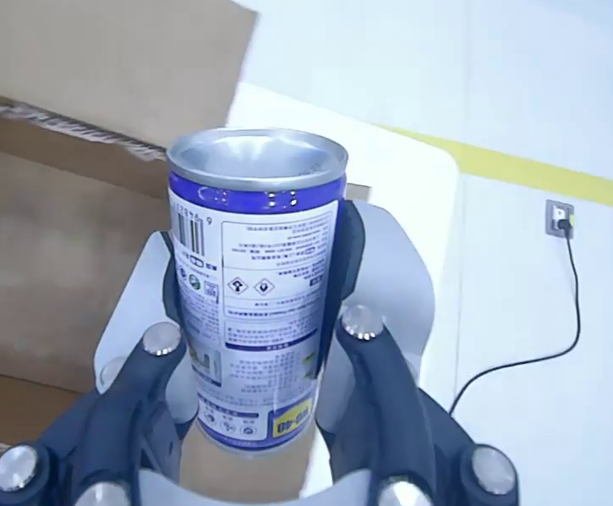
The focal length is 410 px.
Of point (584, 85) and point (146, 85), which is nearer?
point (146, 85)

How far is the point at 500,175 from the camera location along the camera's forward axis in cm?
137.6

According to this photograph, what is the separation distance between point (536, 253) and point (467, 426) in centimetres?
59.7

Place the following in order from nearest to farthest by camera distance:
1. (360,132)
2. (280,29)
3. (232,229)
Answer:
(232,229) < (360,132) < (280,29)

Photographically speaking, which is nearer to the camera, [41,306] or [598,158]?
[41,306]

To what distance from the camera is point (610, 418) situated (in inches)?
57.10

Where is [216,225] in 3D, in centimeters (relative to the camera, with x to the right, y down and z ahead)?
(-2.1, -0.5, 9.3)

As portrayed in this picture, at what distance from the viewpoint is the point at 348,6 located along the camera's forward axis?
4.052ft

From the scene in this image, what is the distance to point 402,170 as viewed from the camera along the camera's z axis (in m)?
0.544

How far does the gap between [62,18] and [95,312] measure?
0.282 metres

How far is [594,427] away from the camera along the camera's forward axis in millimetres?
1424

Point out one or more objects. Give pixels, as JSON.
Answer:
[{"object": "blue aerosol can", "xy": [251, 178]}]

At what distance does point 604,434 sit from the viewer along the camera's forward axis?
1.435 meters

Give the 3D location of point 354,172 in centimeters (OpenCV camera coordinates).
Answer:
(5.9, -9.7, 51.8)

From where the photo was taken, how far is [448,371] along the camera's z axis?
1.251 m

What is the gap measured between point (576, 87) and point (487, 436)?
1.280 m

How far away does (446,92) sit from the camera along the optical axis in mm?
1328

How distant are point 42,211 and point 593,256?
1.677m
